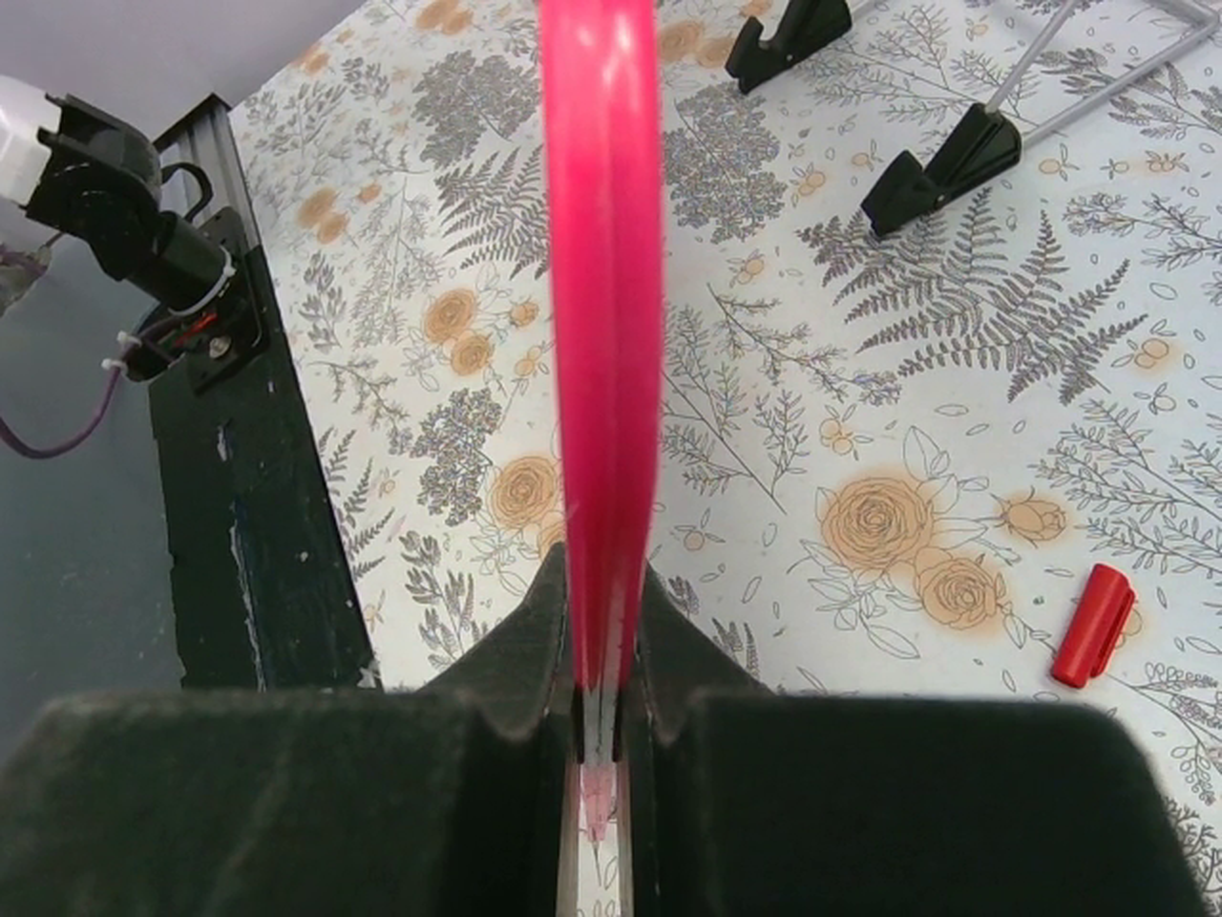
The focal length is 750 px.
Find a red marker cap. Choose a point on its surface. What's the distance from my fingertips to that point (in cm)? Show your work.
Where the fingertips would meet: pixel (604, 563), depth ≈ 14.9 cm
Red marker cap: pixel (1093, 627), depth ≈ 24.9 cm
Ahead = object depth - fingertip depth = 24.9 - 14.9 = 10.0 cm
Right of the fingertips ≈ 16.3 cm
Down from the fingertips ≈ 3.5 cm
Straight-line distance = √(ahead² + right² + down²) = √(10.0² + 16.3² + 3.5²) = 19.4 cm
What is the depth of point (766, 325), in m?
0.365
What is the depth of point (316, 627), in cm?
40.1
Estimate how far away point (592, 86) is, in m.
0.055
